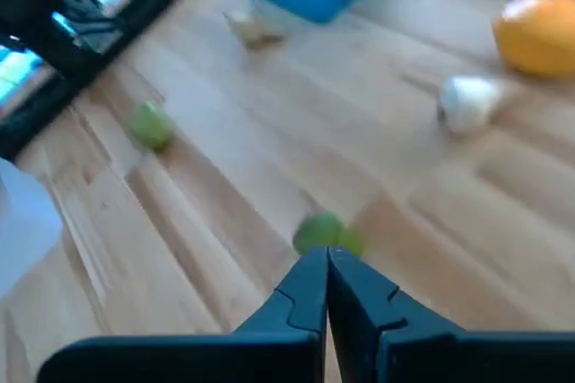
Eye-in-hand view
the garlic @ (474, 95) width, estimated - 4.0 cm
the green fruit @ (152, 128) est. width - 5.1 cm
